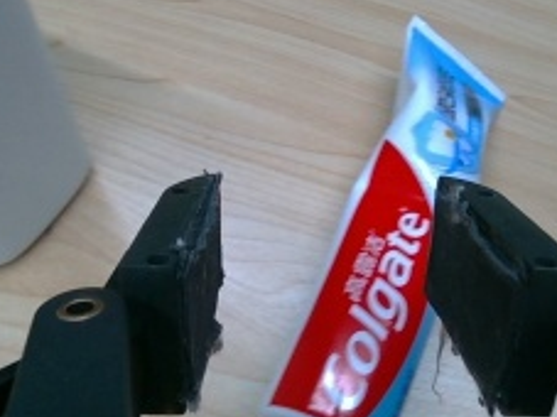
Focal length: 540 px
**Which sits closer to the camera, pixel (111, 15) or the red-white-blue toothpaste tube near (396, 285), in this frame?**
The red-white-blue toothpaste tube near (396, 285)

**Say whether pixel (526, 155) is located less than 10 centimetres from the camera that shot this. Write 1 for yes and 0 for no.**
0

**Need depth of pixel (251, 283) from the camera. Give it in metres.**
About 0.199 metres

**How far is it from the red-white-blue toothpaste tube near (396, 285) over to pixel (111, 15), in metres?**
About 0.216 metres

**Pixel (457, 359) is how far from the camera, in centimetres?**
About 18.4 centimetres

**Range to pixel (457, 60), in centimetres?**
About 23.9 centimetres

